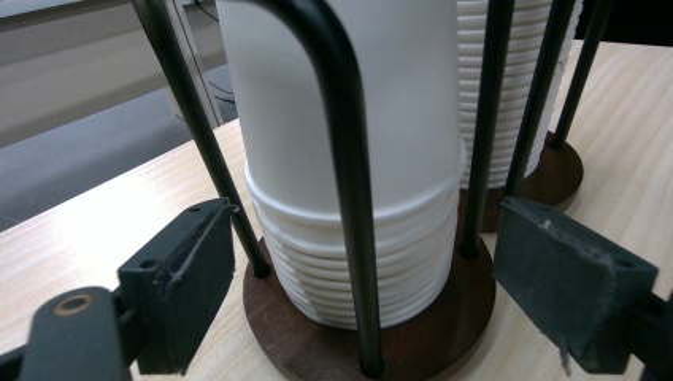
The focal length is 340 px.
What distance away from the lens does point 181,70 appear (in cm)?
9.6

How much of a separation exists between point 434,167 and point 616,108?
0.24 meters

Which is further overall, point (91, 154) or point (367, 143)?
point (91, 154)

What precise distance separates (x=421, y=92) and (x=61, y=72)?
1.46 metres

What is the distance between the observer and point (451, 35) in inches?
3.32

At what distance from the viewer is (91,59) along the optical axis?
117.5 cm

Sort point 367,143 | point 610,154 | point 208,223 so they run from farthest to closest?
point 610,154 > point 208,223 > point 367,143

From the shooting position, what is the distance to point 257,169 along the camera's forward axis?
9.8cm

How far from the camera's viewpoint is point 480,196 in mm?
127

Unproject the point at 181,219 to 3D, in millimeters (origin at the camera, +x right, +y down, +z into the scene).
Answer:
(-35, 7, 79)

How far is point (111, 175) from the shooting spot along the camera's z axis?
1.52 m

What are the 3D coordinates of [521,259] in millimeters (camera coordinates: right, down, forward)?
(45, 17, 82)

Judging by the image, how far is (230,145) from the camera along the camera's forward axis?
28.0 cm

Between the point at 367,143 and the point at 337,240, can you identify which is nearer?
the point at 367,143

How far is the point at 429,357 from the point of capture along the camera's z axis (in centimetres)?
11.6

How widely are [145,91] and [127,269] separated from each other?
1.51 m

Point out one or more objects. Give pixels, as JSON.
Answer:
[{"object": "wire holder", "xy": [342, 159]}]

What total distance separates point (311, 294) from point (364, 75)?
0.08 m
